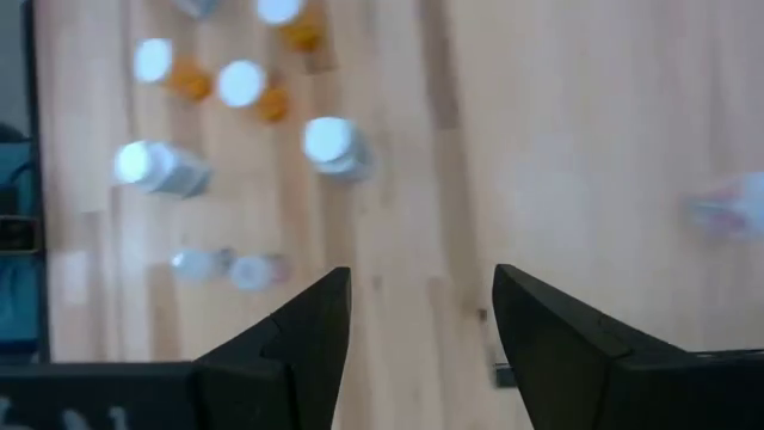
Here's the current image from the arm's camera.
Q1. How far is the white bottle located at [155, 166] from the fingertips along the camera's axes (x right, y down, z forward)? Express x, y, z in centimetres as the signed offset from the fingertips to it.
A1. (-22.6, -6.9, 25.7)

